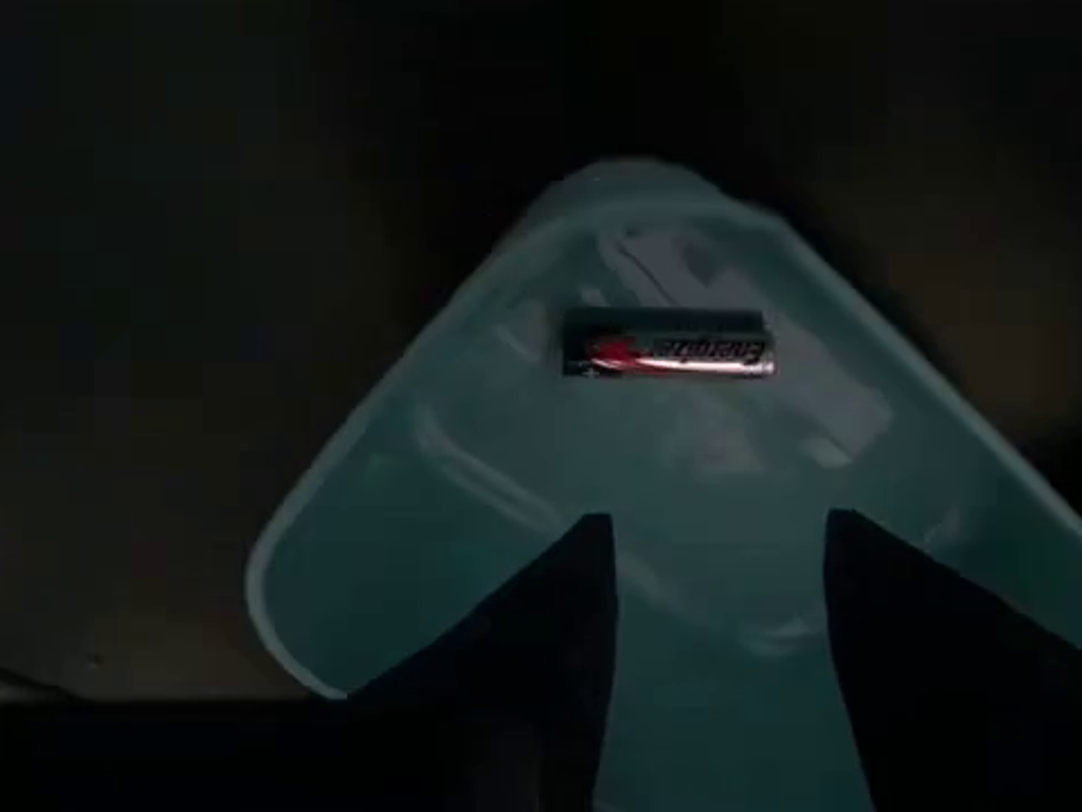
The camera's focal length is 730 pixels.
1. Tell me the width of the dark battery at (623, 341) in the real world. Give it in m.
0.013
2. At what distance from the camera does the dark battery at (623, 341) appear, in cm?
14.6
